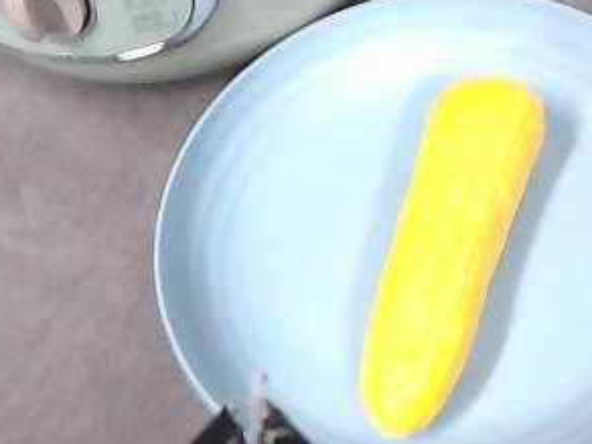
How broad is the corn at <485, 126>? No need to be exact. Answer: approx. 4 centimeters
